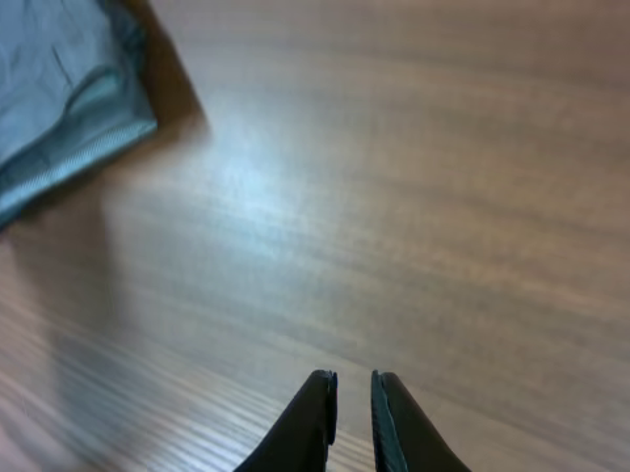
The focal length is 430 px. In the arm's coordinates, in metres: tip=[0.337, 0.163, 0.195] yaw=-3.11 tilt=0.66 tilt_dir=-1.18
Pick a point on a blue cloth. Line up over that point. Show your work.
Blue cloth: pixel (43, 106)
Where the gripper would land: (431, 340)
Error right in the image ≈ -0.302 m
Error up in the image ≈ 0.180 m
Image right, in the arm's axes = (cos(yaw), sin(yaw)) = (cos(-3.11), sin(-3.11)) = (-1.000, -0.032)
Image up, in the arm's axes = (-sin(yaw), cos(yaw)) = (0.032, -1.000)
Move = error right × image right + error up × image up = -0.302 × (-1.000, -0.032) + 0.180 × (0.032, -1.000) = (0.308, -0.170) m
Target = tip + move = (0.337, 0.163) + (0.308, -0.170) = (0.645, -0.007) m
Length of the move = √(0.308² + (-0.170)²) = 0.352 m
Already lined up (within 0.02 m)? 0.352 ≥ 0.02, so no
